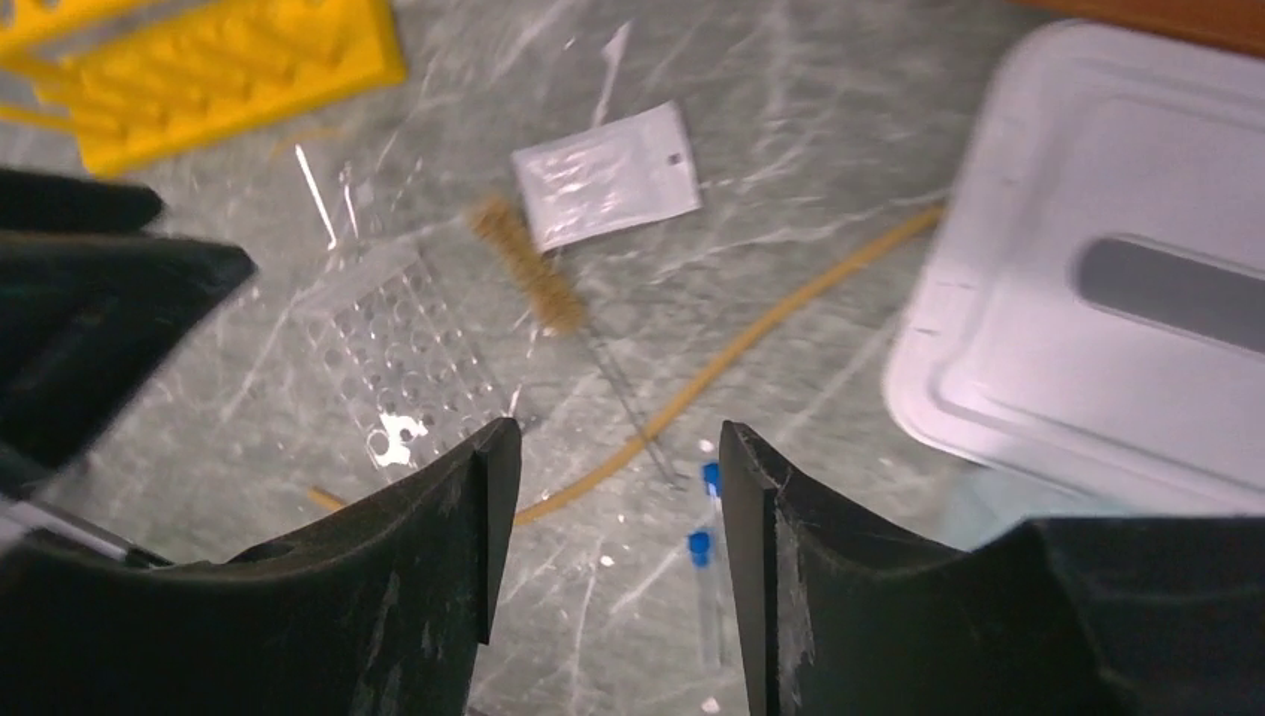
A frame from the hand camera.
If the camera's axes are x right, y down, z forward, what are the coordinates of the white packet relative to the camera, in centimeters? Answer: [-2.0, -9.8, 36.1]
Using a camera-centered coordinate system with x right, y down, z forward, where is the lid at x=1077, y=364, in centimeters? Answer: [21.0, 0.5, 31.1]
